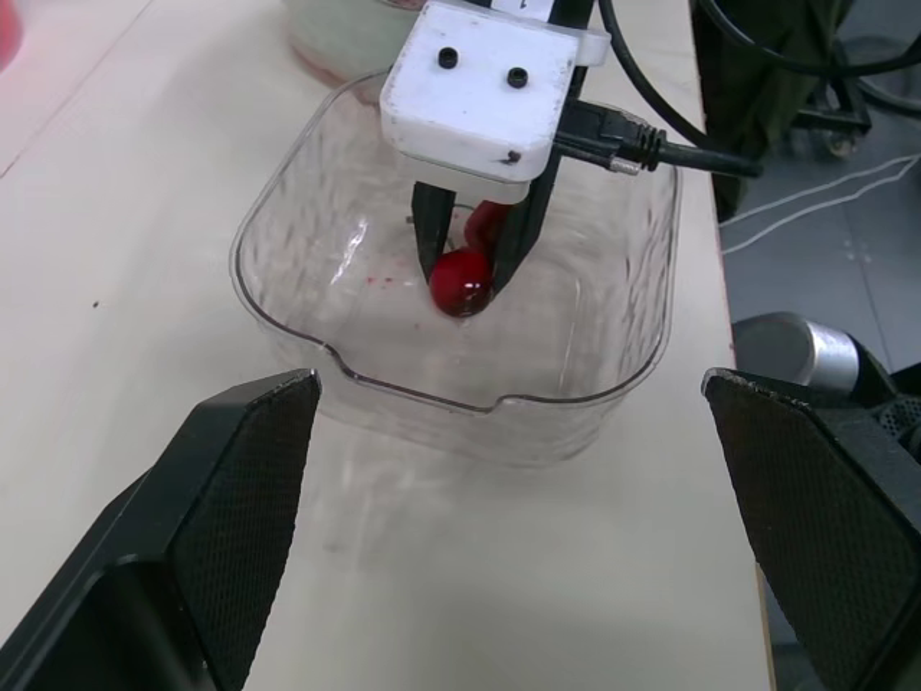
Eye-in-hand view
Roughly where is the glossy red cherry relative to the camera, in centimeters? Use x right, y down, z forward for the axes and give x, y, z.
(0.0, -3.2, 24.7)

